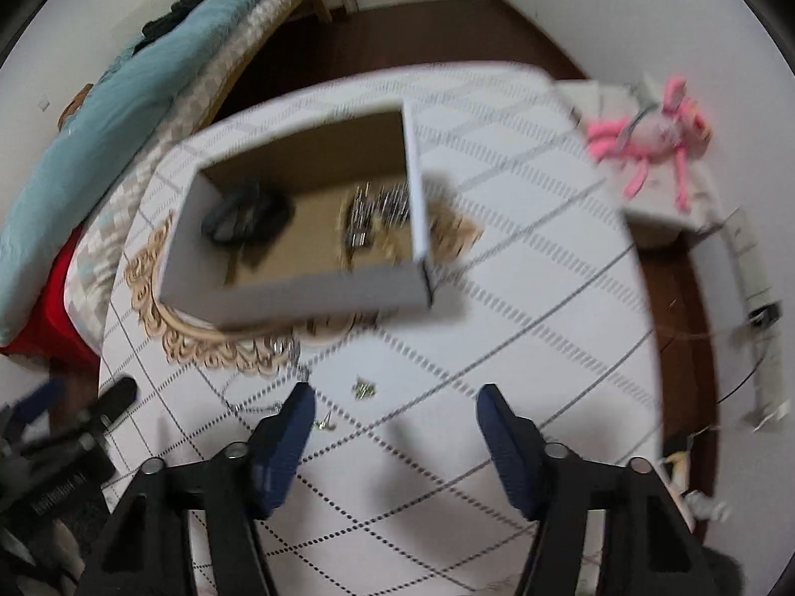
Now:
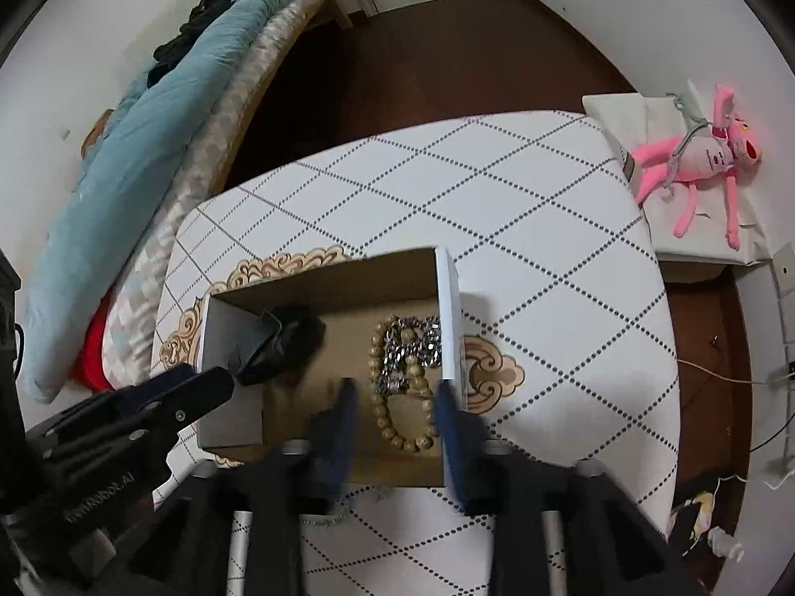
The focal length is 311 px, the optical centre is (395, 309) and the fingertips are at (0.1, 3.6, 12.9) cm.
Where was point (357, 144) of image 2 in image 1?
[334, 82]
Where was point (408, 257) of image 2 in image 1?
[375, 119]
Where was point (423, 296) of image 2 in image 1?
[390, 170]
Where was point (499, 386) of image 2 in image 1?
[460, 239]
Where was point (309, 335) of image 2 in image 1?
[278, 215]
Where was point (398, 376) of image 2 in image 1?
[363, 229]
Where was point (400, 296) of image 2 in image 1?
[368, 171]
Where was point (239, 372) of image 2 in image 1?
[211, 231]
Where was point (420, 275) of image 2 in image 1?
[388, 141]
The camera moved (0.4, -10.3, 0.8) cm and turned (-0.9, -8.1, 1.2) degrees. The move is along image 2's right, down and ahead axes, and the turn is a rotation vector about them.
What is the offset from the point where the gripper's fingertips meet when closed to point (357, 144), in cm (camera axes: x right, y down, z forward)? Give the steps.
Match in image 1: (334, 82)
Lens distortion: too large to triangulate
Depth ≈ 29.2 cm
Right of the camera ≈ -4.0 cm
Down from the camera ≈ -17.3 cm
Offset = (right, down, depth) - fingertips = (-4.0, -17.3, 29.2) - (0.1, 3.6, 12.9) = (-4.1, -20.9, 16.3) cm
Between the fingers? no
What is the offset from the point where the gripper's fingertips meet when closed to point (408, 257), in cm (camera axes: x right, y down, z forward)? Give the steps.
Match in image 1: (375, 119)
Lens distortion: too large to triangulate
Depth ≈ 16.5 cm
Right of the camera = (x - centre x) × depth / focal length = (408 - 395) × 16.5 / 311 = 0.7 cm
Down from the camera = (y - centre y) × depth / focal length = (257 - 309) × 16.5 / 311 = -2.8 cm
Offset = (right, down, depth) - fingertips = (0.7, -2.8, 16.5) - (0.1, 3.6, 12.9) = (0.6, -6.4, 3.6) cm
Between the fingers? no
